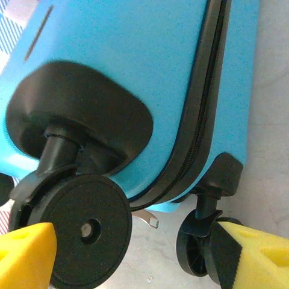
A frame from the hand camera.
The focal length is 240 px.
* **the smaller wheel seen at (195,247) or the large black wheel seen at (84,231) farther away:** smaller wheel
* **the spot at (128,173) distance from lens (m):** 0.15
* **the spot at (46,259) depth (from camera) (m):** 0.08
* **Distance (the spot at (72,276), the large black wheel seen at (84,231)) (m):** 0.02
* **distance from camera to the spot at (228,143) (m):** 0.20
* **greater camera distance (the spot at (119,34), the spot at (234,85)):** spot at (234,85)
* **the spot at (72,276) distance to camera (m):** 0.10
